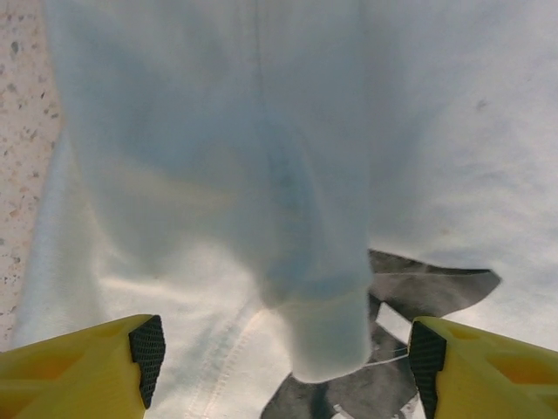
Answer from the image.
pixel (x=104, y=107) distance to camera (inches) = 4.6
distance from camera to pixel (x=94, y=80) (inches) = 4.5
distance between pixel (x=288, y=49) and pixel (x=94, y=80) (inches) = 2.6
